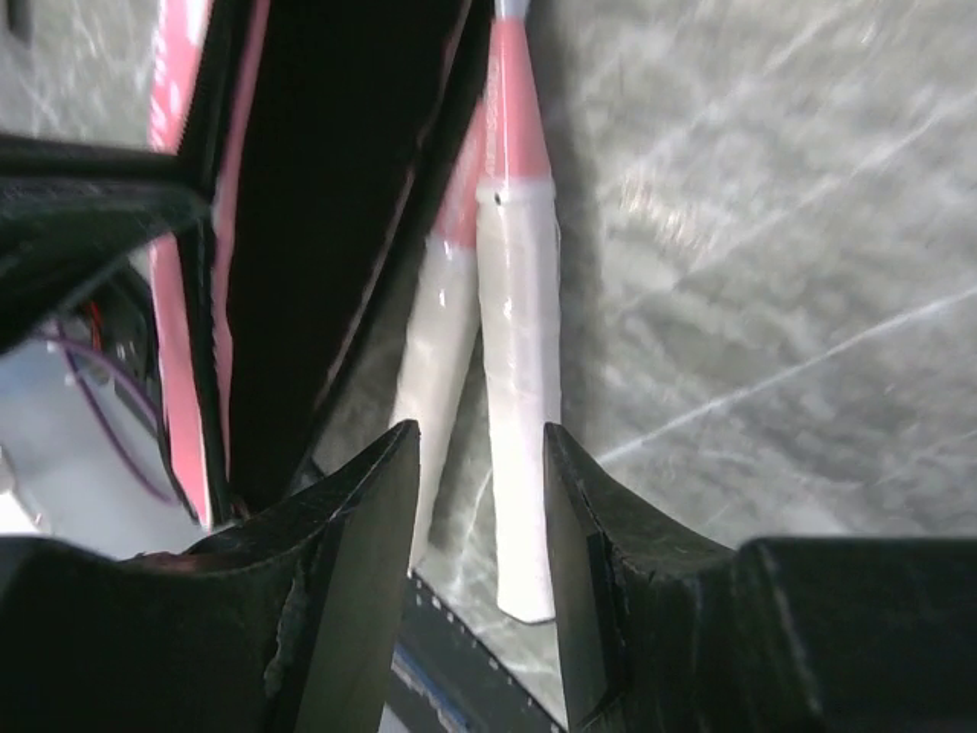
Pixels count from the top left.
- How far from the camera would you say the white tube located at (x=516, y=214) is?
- ~18.2 cm
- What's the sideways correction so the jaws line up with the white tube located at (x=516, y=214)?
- Right: 1.0 cm
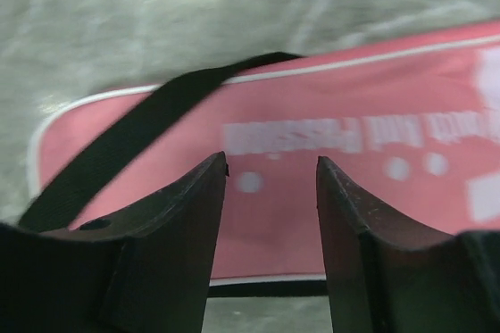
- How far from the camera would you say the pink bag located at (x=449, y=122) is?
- ~19.9 cm
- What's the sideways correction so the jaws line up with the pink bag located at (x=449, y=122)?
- Right: 10.0 cm
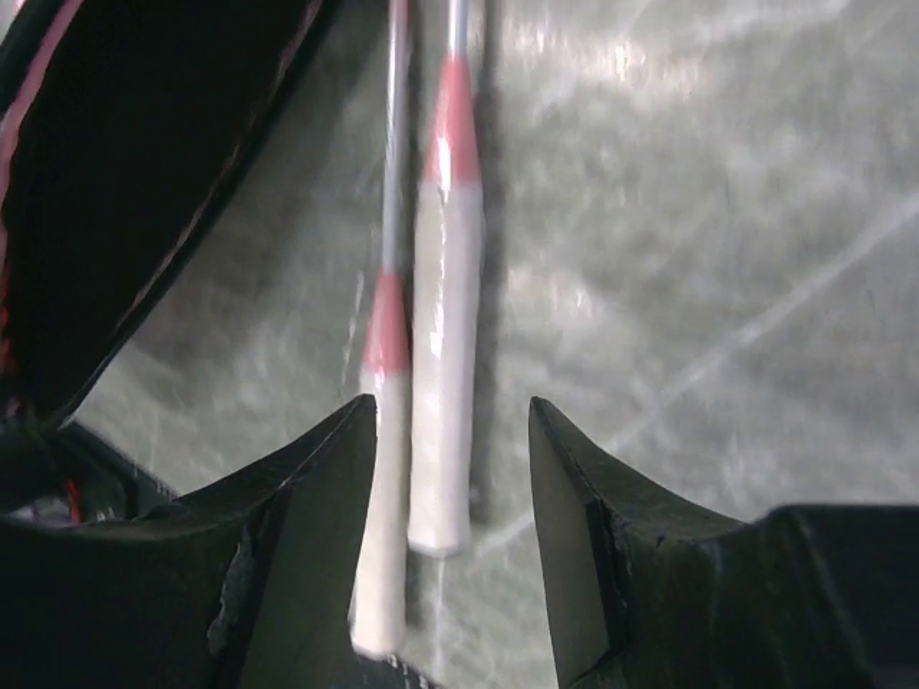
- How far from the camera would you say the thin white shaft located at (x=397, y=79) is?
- ~22.6 cm
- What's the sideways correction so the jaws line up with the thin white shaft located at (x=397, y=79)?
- Left: 2.5 cm
